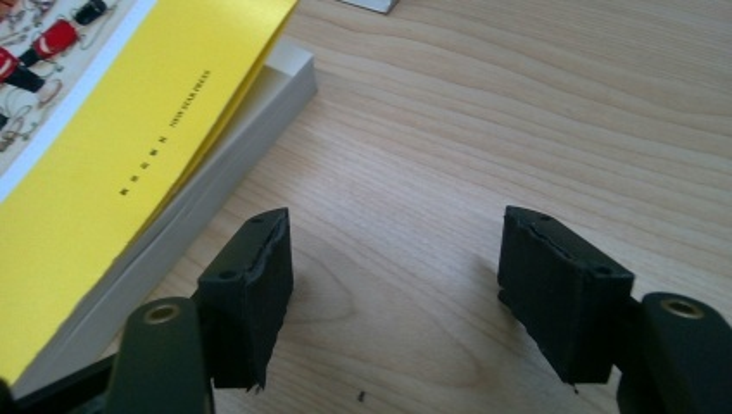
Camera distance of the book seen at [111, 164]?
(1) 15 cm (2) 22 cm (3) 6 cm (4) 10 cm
4
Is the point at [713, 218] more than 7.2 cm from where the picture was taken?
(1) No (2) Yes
2
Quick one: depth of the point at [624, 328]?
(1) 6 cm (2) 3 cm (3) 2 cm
1
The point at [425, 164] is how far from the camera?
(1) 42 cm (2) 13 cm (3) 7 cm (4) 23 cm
2
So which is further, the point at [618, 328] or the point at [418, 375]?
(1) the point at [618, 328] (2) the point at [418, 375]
2
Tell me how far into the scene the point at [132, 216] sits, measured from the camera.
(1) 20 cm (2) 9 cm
2
